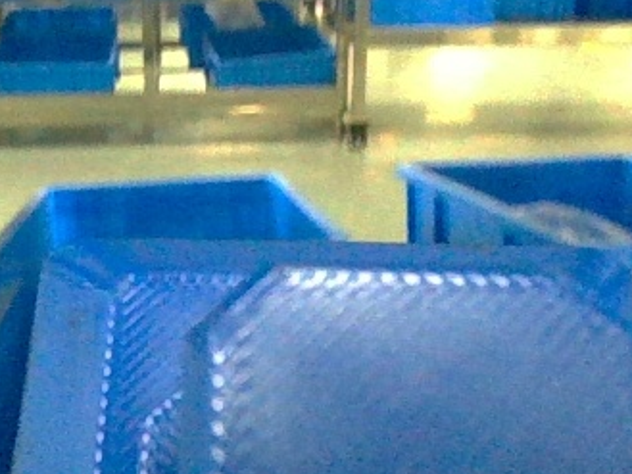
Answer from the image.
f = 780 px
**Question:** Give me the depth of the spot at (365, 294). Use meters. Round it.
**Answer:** about 0.09 m

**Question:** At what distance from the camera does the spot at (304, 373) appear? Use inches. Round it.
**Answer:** about 3 in

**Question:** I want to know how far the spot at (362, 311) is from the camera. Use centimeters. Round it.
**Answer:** about 9 cm

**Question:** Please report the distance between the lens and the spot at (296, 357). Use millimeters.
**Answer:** about 87 mm

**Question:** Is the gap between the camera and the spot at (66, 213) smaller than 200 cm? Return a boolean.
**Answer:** true

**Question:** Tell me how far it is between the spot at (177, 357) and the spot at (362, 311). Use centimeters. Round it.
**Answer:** about 2 cm

